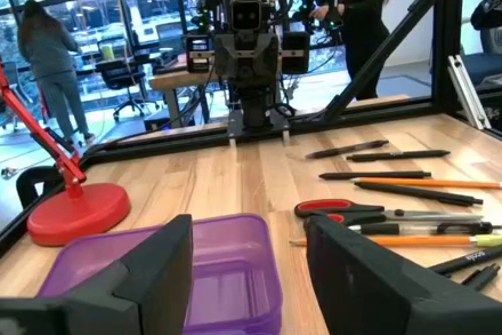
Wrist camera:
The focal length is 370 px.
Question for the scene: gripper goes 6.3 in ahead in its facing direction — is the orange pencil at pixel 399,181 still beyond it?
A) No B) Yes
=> B) Yes
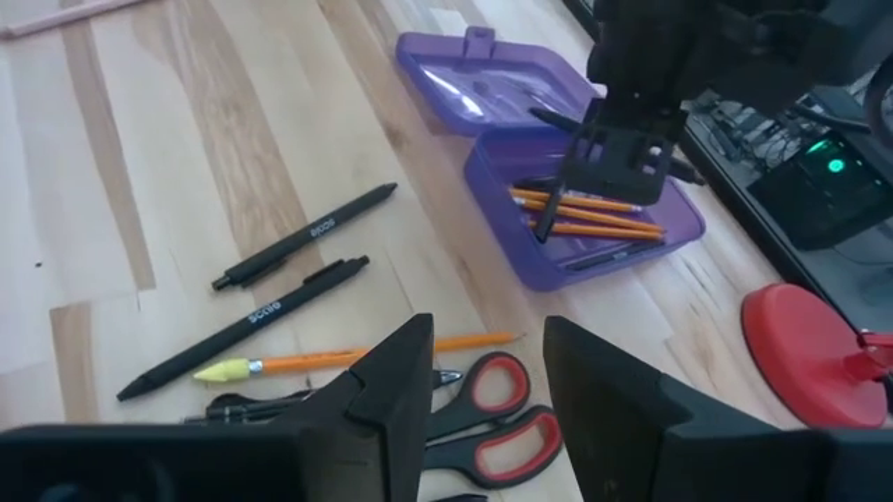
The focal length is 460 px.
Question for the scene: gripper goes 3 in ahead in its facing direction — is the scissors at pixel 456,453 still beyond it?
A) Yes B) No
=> A) Yes
